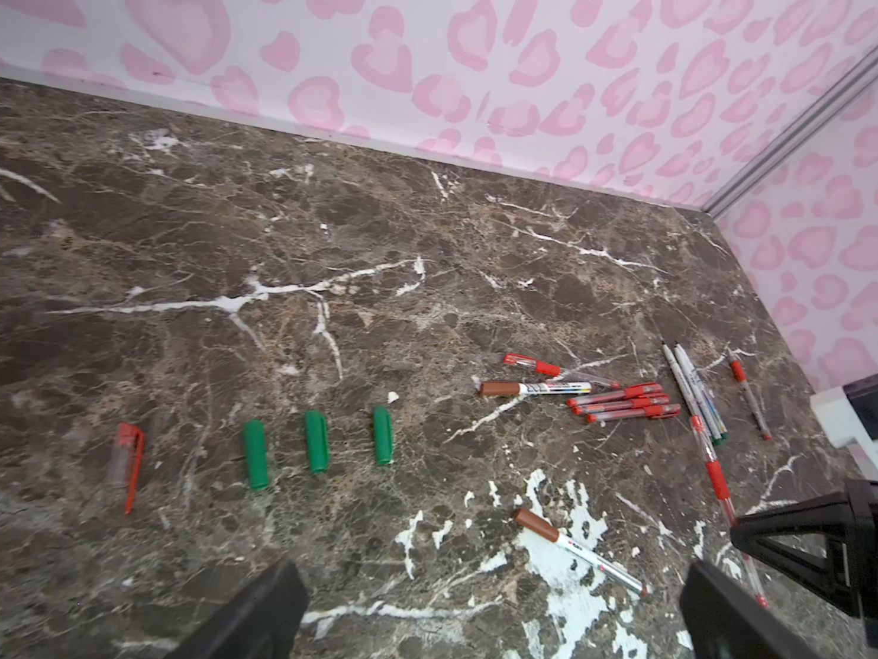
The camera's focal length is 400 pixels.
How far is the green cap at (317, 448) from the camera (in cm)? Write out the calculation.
Actual size ≈ 4.1 cm
Endpoints: (314, 411), (320, 471)
Size in pixels = √((320 − 314)² + (471 − 411)²) = 60 px
Depth = focal length × actual size / size in pixels = 400 × 4.1 / 60 = 27.3 cm
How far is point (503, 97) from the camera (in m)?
0.503
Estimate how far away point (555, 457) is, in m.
0.387
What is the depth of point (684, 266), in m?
0.674
